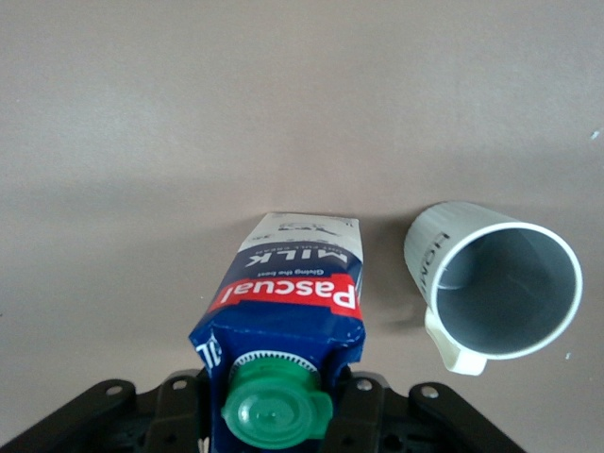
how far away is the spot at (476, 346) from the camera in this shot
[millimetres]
214 millimetres
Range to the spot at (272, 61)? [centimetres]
27.2 centimetres
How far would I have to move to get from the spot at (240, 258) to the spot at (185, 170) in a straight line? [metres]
0.150 metres
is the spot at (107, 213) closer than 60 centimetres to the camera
Yes
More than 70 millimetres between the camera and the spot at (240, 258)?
Yes
